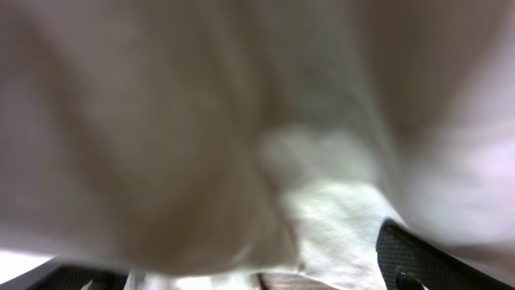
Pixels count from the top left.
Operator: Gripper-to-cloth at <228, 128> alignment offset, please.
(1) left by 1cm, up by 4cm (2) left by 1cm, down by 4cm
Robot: (1) left by 1cm, up by 4cm
